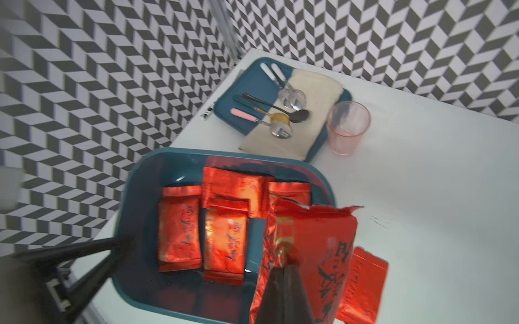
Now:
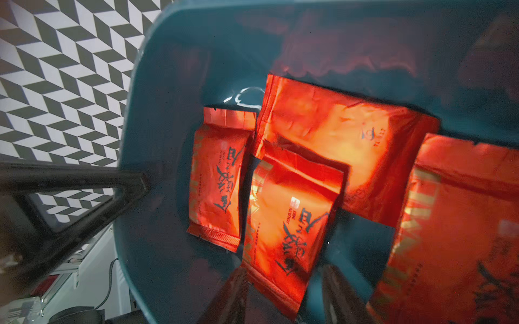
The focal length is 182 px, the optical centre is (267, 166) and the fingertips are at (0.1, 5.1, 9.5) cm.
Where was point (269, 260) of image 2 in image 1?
[222, 258]
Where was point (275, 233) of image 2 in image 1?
[223, 240]
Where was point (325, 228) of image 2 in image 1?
[246, 227]
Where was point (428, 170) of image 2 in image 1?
[273, 193]
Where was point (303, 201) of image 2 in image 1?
[233, 219]
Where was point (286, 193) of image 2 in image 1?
[225, 218]
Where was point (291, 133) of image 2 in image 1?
[221, 191]
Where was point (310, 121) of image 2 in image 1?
[230, 185]
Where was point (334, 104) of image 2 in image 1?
[238, 177]
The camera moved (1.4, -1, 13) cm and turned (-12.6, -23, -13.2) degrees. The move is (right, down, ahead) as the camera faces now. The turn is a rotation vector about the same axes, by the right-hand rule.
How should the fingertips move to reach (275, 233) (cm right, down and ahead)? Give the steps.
In image 1: (223, 240)
Lens distortion: small, but non-square pixels can throw off triangulation
Depth by eye ≈ 11.1 cm
Right of the camera ≈ 0.5 cm
Down from the camera ≈ 3.8 cm
From the fingertips = (right, down, depth) - fingertips = (0.5, 3.8, 11.1) - (0.1, 5.1, 9.5) = (0.4, -1.3, 1.6) cm
Would closing now pinch that exact spot? no
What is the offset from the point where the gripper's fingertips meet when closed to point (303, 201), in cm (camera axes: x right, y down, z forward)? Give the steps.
In image 1: (233, 219)
Lens distortion: small, but non-square pixels can throw off triangulation
Depth by eye ≈ 10.0 cm
Right of the camera = (x - centre x) * depth / focal length = (303 - 267) * 10.0 / 182 = 2.0 cm
Down from the camera = (y - centre y) * depth / focal length = (201 - 166) * 10.0 / 182 = 1.9 cm
From the fingertips = (right, down, depth) - fingertips = (2.0, 1.9, 10.0) - (0.1, 5.1, 9.5) = (1.9, -3.2, 0.5) cm
Would closing now pinch that exact spot? no
